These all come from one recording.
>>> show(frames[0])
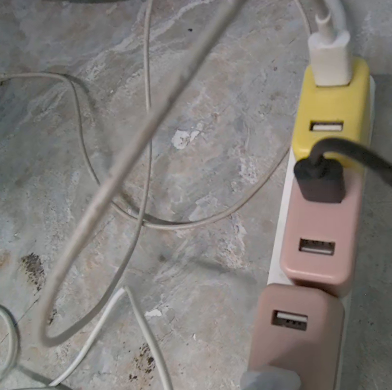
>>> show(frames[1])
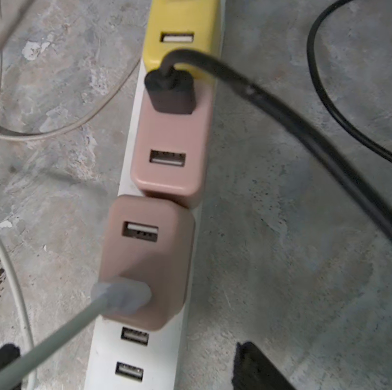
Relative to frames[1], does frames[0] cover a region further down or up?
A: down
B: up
B
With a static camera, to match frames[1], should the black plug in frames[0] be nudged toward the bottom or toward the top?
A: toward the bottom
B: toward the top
B
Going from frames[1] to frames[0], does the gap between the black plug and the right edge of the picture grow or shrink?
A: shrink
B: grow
A
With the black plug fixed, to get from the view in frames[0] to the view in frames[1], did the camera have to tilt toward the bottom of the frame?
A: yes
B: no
A
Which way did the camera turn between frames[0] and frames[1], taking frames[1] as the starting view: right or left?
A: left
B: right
A
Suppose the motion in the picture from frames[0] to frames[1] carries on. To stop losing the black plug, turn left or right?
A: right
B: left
B
